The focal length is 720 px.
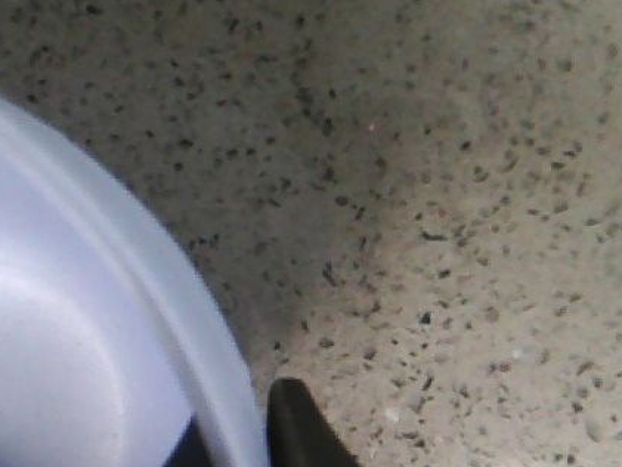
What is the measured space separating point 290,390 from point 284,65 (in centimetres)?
6.5

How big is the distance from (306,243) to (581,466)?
0.224 feet

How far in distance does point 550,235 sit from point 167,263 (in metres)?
0.079

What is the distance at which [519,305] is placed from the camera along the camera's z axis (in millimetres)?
143

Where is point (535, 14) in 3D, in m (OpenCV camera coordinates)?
(0.041, -0.040, 0.136)

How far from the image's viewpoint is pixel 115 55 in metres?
0.145

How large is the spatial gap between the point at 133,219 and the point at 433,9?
0.074 metres

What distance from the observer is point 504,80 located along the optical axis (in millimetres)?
138

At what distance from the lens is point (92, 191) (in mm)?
79

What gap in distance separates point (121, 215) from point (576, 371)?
3.86 inches

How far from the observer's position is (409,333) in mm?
146

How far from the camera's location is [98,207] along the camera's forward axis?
3.10 inches

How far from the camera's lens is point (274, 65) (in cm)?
14.2

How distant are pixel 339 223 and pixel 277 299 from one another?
0.020 metres

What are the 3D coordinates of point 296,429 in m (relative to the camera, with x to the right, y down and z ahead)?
(-0.002, 0.026, 0.096)

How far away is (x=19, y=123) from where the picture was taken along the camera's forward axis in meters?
0.082

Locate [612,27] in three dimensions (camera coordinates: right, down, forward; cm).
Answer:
(5.4, -3.7, 13.5)

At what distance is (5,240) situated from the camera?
140 mm
